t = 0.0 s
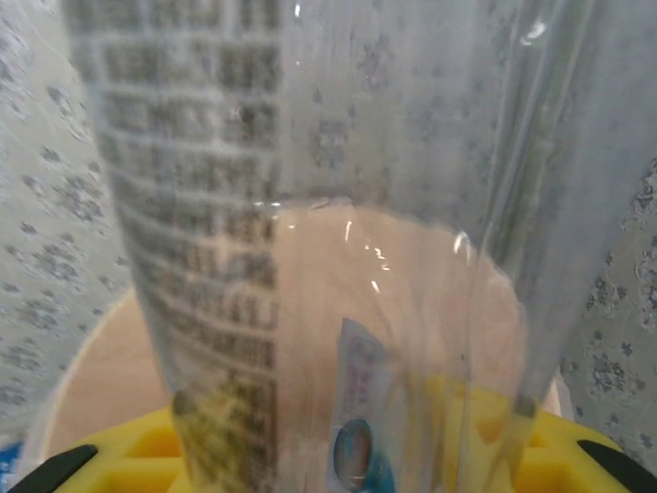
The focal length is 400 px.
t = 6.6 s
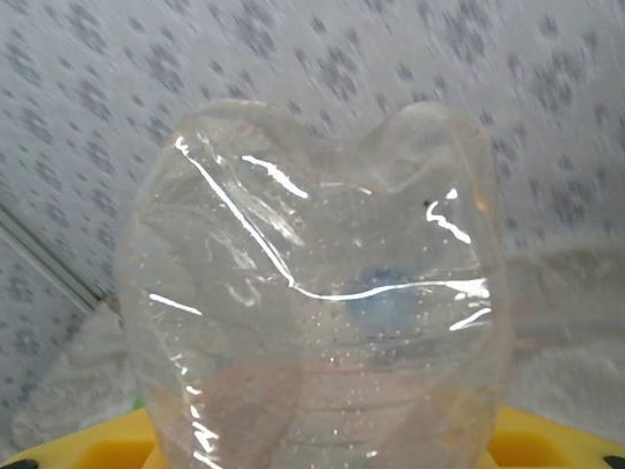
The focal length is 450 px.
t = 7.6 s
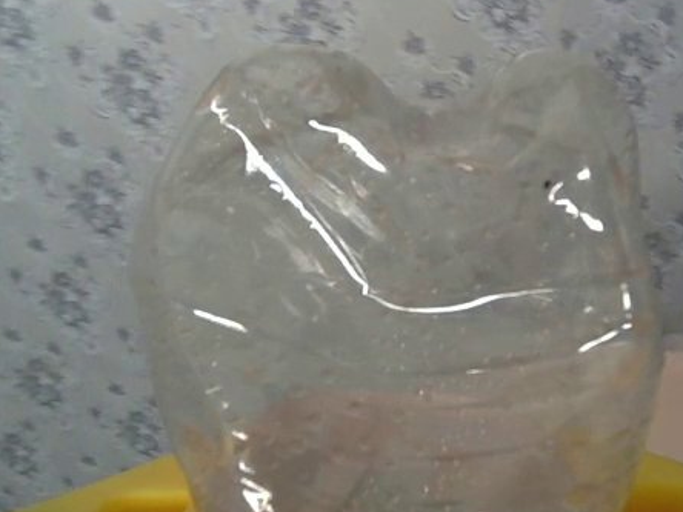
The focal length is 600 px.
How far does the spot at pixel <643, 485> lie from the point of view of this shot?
approximately 0.069 m
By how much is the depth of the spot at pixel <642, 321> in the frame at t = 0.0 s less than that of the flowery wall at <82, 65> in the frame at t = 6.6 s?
0.167 m
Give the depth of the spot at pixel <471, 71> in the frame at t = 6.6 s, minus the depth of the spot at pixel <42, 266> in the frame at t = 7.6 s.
-0.062 m
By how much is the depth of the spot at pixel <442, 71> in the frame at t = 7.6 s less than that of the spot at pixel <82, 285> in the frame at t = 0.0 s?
0.081 m
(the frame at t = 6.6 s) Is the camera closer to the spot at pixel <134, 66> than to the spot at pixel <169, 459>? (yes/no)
no
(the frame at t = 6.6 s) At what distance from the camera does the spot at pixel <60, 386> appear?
approximately 0.646 m
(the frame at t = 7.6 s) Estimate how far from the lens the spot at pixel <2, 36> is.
approximately 0.377 m
